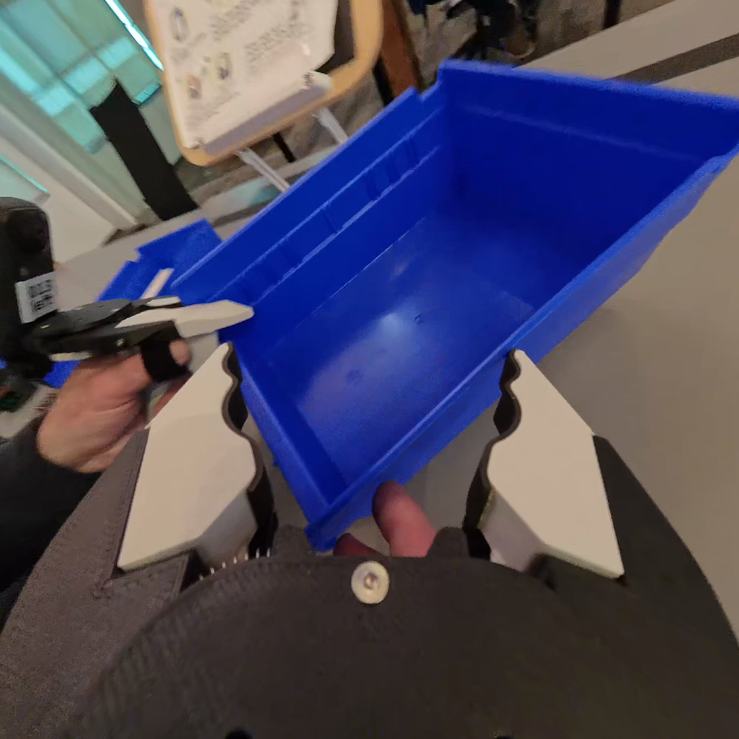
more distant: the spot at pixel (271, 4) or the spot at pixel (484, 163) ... spot at pixel (271, 4)
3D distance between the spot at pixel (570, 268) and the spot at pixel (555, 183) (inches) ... 2.5
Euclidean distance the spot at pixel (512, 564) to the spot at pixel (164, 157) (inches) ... 59.5
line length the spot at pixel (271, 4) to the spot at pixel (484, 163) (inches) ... 12.5
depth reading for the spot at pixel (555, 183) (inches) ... 8.9
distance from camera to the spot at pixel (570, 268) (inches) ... 9.2
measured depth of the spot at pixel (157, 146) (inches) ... 42.5
